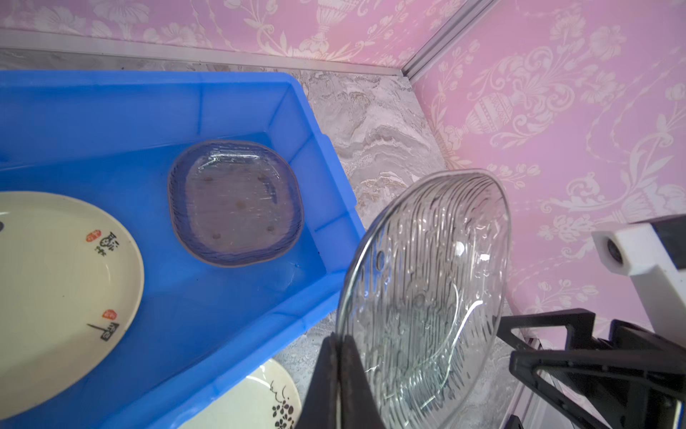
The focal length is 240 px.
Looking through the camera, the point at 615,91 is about 16.4 in away.
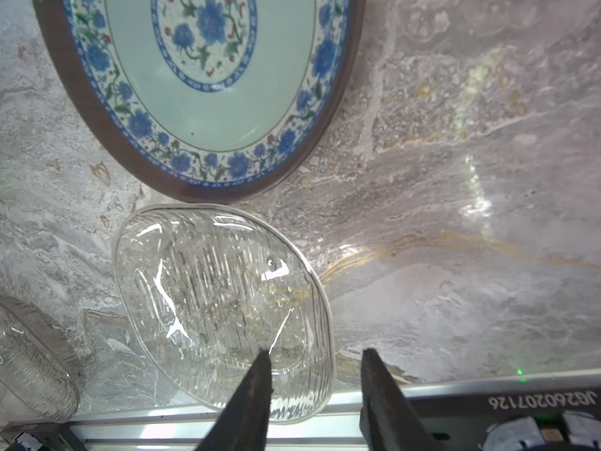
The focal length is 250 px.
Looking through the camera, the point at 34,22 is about 5.9 in away.
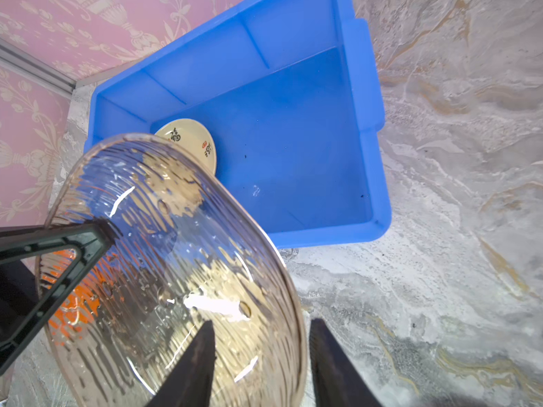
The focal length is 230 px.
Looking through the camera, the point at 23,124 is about 20.7 in away.
